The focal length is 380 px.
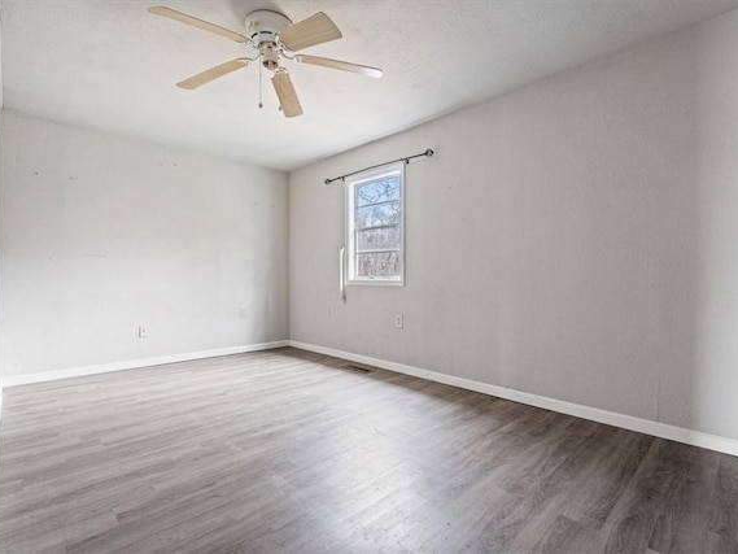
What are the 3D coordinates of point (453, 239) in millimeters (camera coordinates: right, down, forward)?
(774, -343, 3435)

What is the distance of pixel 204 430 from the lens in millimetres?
2455

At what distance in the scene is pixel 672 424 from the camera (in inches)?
87.4

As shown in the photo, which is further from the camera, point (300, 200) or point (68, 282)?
point (300, 200)

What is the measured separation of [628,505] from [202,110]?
13.3 feet

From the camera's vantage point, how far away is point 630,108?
240cm

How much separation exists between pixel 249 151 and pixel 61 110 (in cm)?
173

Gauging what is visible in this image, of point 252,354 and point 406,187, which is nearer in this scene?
point 406,187

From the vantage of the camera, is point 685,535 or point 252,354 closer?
point 685,535

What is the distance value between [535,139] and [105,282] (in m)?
4.33

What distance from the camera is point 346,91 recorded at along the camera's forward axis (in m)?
3.06

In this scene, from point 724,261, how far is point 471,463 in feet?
5.92

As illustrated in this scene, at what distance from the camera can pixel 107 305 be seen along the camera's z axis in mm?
4030

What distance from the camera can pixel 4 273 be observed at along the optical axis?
3494 millimetres

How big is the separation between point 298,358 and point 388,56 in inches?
132

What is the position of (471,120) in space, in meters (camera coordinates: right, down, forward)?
(0.90, -1.37, 3.29)

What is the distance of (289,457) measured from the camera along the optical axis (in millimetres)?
2077

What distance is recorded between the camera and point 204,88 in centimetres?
306

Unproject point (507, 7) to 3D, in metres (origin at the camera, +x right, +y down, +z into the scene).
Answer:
(0.77, -1.49, 2.07)

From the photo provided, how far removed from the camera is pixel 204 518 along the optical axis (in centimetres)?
155

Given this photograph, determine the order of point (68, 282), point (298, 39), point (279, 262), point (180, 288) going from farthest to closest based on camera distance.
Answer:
point (279, 262) → point (180, 288) → point (68, 282) → point (298, 39)

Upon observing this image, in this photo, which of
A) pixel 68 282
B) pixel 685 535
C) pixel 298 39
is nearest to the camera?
pixel 685 535

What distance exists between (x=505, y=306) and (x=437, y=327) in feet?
2.41
